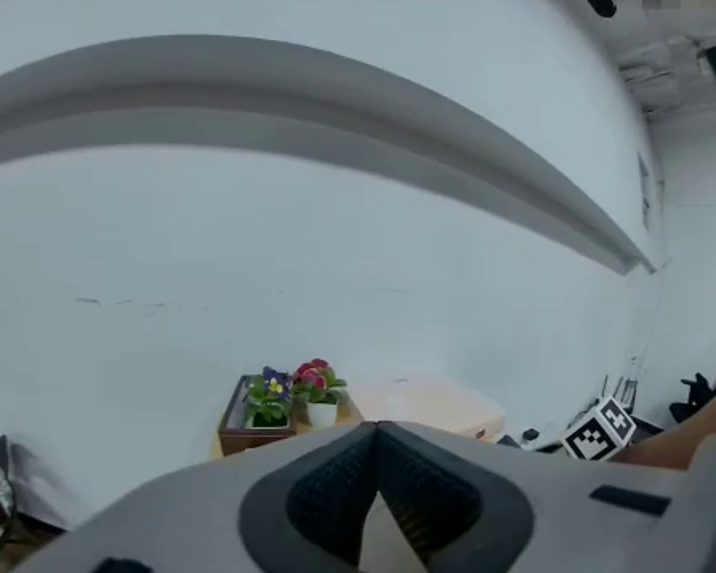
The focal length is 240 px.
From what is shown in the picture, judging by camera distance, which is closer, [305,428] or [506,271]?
[305,428]

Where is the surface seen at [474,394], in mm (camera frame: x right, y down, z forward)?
(298, 276, 541)

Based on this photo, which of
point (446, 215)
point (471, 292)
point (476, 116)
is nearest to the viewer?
point (476, 116)

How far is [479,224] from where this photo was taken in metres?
0.678

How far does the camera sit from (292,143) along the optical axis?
49.5 cm

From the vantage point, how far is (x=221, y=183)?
1.511ft

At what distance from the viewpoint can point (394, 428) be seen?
0.309 ft

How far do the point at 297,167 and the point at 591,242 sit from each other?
4.701 feet

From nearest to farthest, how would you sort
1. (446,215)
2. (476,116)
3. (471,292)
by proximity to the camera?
(476,116) → (446,215) → (471,292)

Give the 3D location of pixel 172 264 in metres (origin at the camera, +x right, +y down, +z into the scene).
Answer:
(-0.388, -0.051, 0.443)

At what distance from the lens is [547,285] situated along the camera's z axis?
826mm

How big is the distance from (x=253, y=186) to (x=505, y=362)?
959 millimetres

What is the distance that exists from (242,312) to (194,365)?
0.548 ft

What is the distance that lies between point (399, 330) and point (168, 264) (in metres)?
0.560

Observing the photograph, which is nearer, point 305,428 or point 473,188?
point 305,428

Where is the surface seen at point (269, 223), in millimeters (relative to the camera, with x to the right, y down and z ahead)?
(-188, -136, 501)

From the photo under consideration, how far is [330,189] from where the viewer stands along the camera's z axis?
533 mm

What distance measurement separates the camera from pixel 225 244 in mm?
476

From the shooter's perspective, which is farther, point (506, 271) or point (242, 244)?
point (506, 271)

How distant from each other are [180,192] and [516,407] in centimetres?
133.8

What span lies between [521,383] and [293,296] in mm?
955

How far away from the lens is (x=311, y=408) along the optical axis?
0.470 metres

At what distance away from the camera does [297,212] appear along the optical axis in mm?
516
